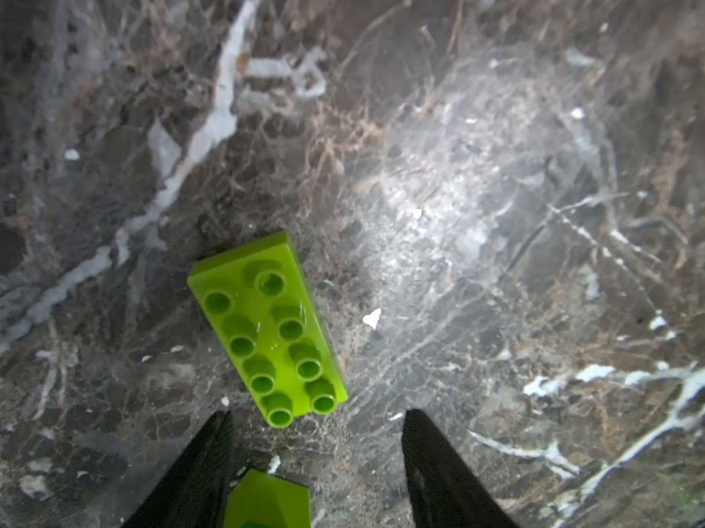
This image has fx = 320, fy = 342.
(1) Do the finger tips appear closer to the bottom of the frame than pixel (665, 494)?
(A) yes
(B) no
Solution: (B)
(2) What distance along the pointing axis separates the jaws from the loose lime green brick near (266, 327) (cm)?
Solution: 1.7 cm
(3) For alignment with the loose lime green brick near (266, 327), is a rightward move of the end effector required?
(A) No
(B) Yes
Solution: (A)
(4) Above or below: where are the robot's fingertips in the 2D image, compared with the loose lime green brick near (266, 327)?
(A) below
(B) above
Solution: (A)
